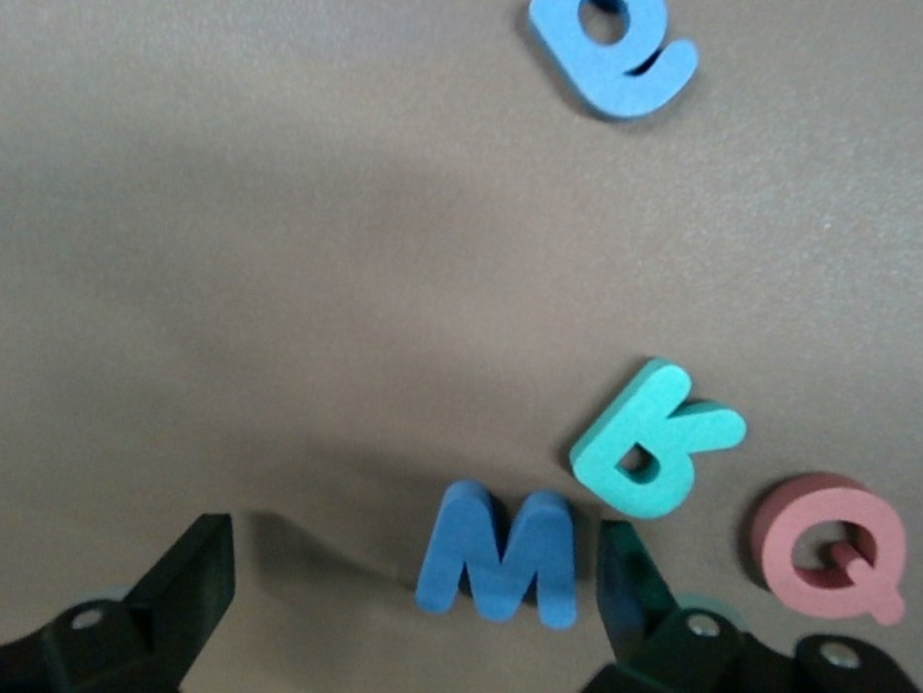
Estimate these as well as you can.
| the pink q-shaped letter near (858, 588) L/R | right |
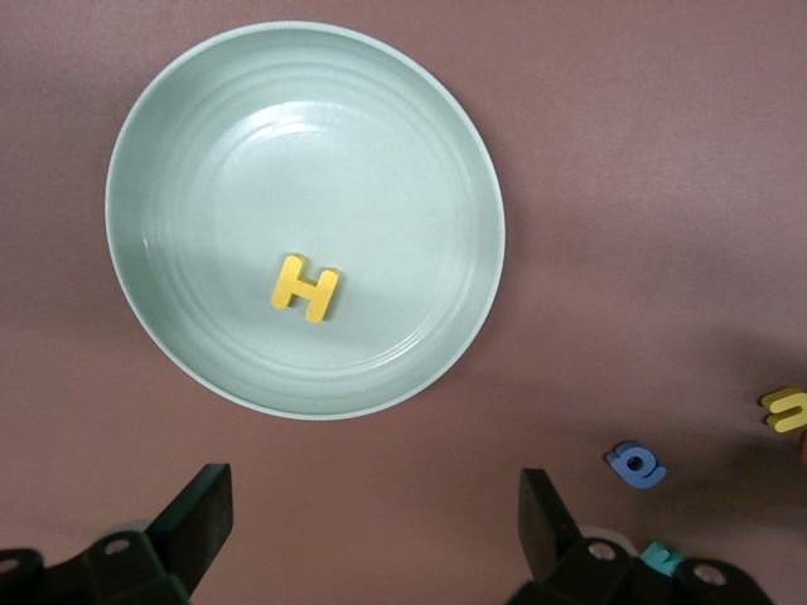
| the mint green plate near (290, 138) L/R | left |
